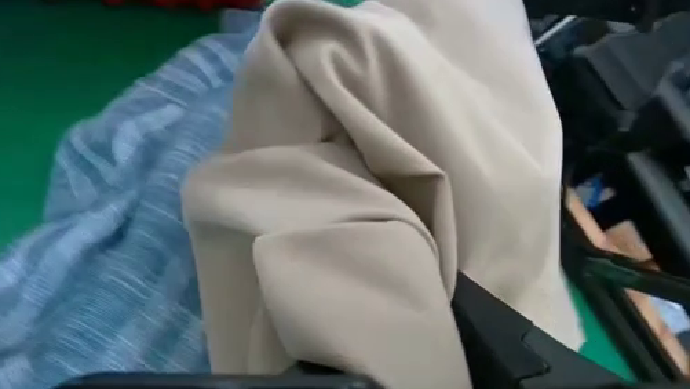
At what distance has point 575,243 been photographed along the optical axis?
1.538 feet

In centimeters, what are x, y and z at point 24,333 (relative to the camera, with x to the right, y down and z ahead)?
(-11.2, 4.8, 15.9)

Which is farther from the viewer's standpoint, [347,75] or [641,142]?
[641,142]

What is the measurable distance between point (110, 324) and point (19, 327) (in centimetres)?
2.8

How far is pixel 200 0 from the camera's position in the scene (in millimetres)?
311

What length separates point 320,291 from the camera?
73 mm

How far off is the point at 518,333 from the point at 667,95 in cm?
75.3

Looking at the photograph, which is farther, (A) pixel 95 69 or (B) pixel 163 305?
(A) pixel 95 69

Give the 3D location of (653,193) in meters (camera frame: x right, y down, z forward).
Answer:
(0.472, -0.001, 0.652)

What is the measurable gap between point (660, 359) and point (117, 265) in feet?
1.773

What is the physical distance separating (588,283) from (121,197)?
17.67 inches

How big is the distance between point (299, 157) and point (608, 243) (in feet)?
1.939

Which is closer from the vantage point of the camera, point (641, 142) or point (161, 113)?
point (161, 113)

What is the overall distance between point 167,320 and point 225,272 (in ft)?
0.323

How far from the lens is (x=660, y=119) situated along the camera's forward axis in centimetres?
65.0

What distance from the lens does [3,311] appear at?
159 mm

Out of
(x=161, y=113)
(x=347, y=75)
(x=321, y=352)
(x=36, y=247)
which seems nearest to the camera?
(x=321, y=352)

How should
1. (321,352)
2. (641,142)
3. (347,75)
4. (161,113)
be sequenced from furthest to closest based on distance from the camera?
(641,142) → (161,113) → (347,75) → (321,352)

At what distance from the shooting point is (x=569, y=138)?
449 millimetres

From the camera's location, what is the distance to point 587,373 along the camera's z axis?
0.056 metres

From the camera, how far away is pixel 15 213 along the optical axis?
0.189 meters

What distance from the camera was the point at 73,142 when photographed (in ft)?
0.702

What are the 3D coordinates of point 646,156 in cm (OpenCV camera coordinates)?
(48.9, -6.2, 69.4)
